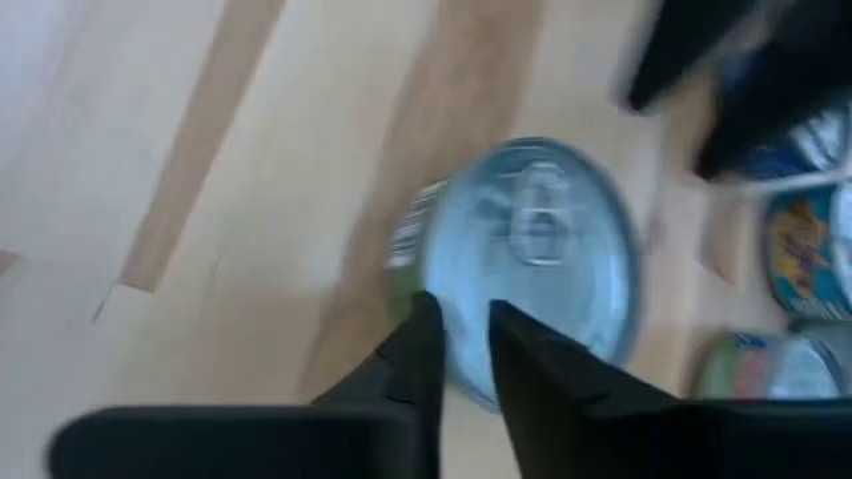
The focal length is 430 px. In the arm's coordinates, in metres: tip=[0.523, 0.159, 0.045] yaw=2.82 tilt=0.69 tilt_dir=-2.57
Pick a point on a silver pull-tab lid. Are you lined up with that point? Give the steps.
Silver pull-tab lid: pixel (534, 260)
Going straight down, the gripper lands at: (454, 314)
Gap right in the picture ~ 0.028 m
Gap up in the picture ~ 0.017 m
Picture right, in the arm's axes = (cos(yaw), sin(yaw)) = (cos(2.82), sin(2.82)) = (-0.949, 0.316)
Picture up, in the arm's axes = (-sin(yaw), cos(yaw)) = (-0.316, -0.949)
Move = gap right * picture right + gap up * picture up = 0.028 * (-0.949, 0.316) + 0.017 * (-0.316, -0.949) = (-0.032, -0.007) m
New position = tip + move = (0.523, 0.159) + (-0.032, -0.007) = (0.491, 0.152) m
Distance to move = sqrt((-0.032)**2 + (-0.007)**2) = 0.033 m
Lined up (within 0.02 m)? 0.033 >= 0.02, so no
